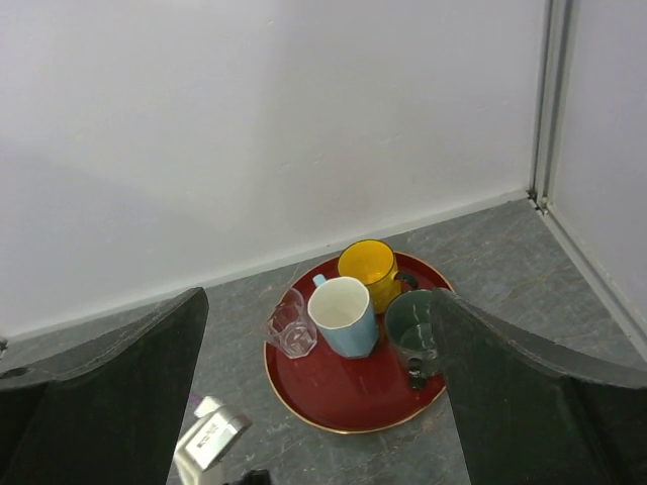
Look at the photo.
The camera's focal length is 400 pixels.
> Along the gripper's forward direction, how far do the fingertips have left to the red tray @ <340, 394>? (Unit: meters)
Around 0.116 m forward.
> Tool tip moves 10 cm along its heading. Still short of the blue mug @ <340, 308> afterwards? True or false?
True.
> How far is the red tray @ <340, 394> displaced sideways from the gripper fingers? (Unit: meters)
Something like 0.028 m to the right.
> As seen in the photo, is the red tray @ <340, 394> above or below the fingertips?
The red tray @ <340, 394> appears below the fingertips in the photo.
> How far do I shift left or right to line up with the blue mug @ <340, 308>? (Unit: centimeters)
2.7 cm to the right to line up with the blue mug @ <340, 308>.
